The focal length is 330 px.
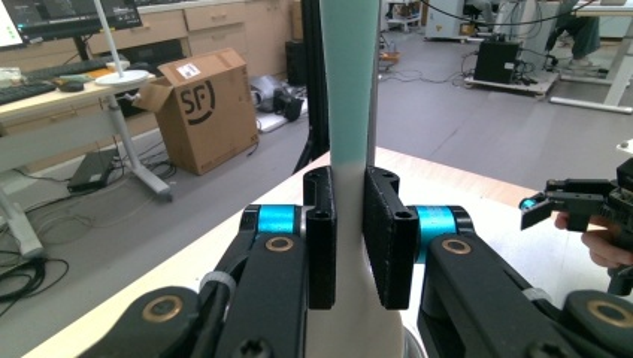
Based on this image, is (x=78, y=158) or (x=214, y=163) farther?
(x=78, y=158)

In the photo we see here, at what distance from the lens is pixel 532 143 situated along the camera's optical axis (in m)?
2.144

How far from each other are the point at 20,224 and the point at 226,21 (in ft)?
6.869

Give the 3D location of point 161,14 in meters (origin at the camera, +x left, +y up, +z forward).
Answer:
(1.124, 1.200, 2.337)

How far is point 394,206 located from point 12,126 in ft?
6.578

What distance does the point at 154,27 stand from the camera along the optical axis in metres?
2.326

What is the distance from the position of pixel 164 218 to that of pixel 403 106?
208.8cm

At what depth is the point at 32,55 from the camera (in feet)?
5.780

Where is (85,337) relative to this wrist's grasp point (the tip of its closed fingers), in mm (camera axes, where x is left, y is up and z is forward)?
(277, -177, 259)

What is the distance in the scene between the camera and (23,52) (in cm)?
173.5

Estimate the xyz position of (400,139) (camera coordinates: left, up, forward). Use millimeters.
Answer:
(-590, 279, 2275)

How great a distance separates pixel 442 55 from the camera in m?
4.292

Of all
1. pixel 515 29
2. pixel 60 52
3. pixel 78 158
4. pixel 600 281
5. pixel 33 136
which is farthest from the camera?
pixel 515 29

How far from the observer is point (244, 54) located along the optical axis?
2986mm

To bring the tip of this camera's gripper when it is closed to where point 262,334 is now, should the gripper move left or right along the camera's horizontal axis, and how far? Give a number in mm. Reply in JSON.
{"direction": "left", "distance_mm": 17}

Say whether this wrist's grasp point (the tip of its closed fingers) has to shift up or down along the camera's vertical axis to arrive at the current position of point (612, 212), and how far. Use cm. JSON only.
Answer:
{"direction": "down", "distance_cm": 2.6}

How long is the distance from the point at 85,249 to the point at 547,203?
1.701 metres

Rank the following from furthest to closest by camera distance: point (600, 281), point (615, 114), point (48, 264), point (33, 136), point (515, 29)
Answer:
point (515, 29)
point (615, 114)
point (33, 136)
point (48, 264)
point (600, 281)

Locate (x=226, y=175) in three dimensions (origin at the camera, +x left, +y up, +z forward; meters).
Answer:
(0.536, 0.023, 1.922)

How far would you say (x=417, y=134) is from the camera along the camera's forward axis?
2.322 metres

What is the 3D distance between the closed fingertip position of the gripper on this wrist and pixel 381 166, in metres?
0.586

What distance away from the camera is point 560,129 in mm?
2309

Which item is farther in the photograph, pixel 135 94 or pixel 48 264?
pixel 135 94

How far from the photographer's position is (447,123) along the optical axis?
2475mm

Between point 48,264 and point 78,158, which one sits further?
point 78,158

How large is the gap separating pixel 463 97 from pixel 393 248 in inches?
127.35

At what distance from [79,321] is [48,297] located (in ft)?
3.687
